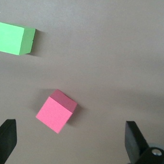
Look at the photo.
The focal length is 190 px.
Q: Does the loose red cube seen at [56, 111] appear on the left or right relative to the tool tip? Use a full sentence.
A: In this image, the loose red cube seen at [56, 111] sits on the gripper's left.
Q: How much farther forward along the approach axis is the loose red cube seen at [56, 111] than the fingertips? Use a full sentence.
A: Along the gripper's pointing direction, the loose red cube seen at [56, 111] lies ahead of the fingertips by 0.223 meters.
